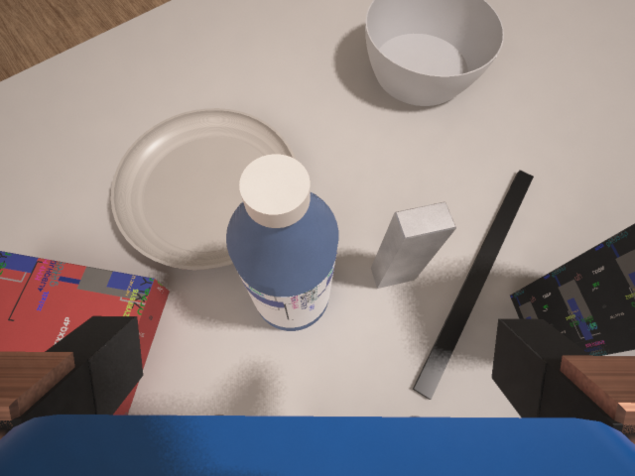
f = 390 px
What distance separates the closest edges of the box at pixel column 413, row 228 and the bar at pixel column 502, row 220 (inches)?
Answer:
1.4 inches
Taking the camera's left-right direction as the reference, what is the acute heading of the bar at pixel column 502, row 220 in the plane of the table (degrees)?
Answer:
58 degrees
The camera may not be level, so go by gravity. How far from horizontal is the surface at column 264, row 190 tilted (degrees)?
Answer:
0 degrees
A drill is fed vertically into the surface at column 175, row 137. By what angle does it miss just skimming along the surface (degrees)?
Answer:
62 degrees
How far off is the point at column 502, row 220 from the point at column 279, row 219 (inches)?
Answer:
10.2 inches
